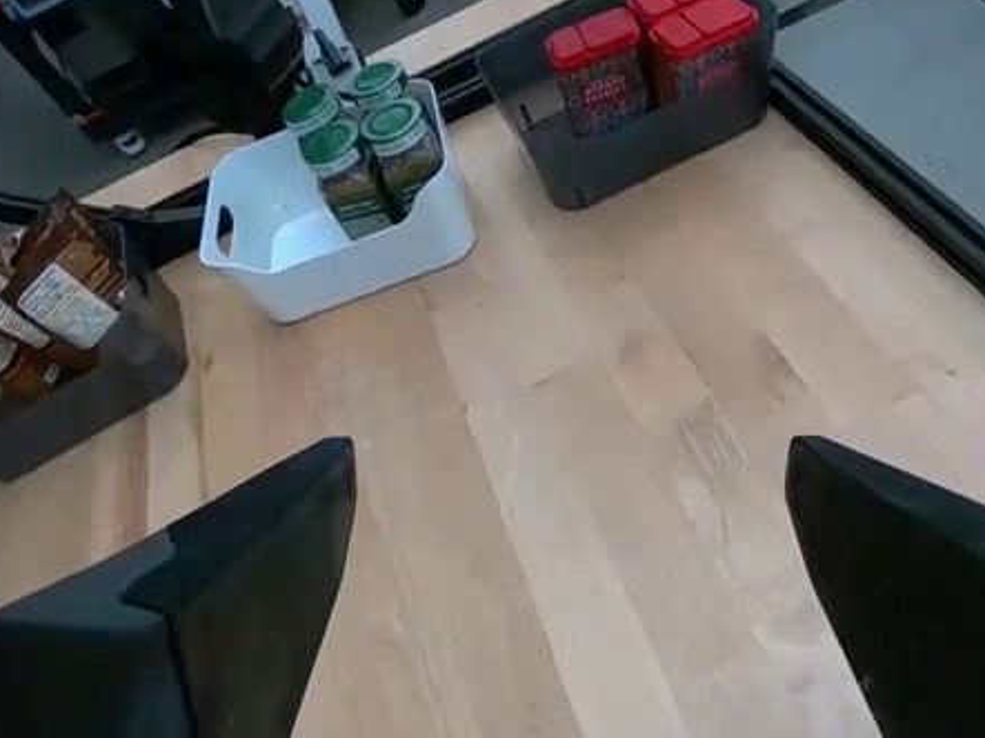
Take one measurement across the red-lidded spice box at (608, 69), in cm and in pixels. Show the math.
Physical size ≈ 6.3 cm
Opposite edges: (559, 86), (642, 59)
Apparent size = √((642 − 559)² + (86 − 59)²) = 87 px
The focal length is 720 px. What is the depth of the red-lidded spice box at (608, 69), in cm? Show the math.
Depth = focal length × physical size / apparent size = 720 × 6.3 / 87 = 52.1 cm
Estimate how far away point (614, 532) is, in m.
0.388
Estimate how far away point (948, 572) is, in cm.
7.2
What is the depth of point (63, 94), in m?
2.446
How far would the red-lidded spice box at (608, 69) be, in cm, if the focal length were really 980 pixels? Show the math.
Depth = focal length × physical size / apparent size = 980 × 6.3 / 87 = 71.0 cm
